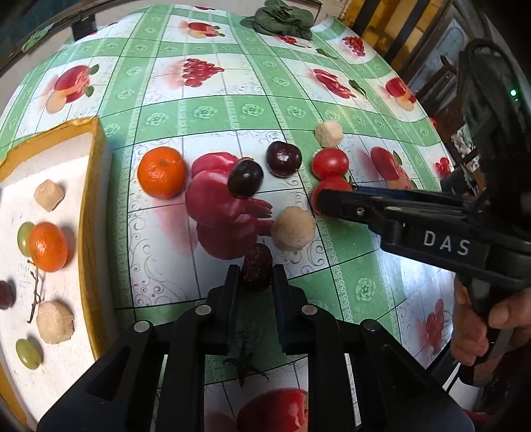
Operator: width of the dark red date? Roughly is fine. Say it as you would aloud.
Robot: two centimetres
Operator: Along the viewing direction, how far away is the yellow-rimmed white tray? Roughly is fine. Say it as you would aloud.
Robot: nine centimetres
Operator: What size is the dark red date along its longest edge? Roughly is fine. Say it as you would aloud.
Robot: three centimetres
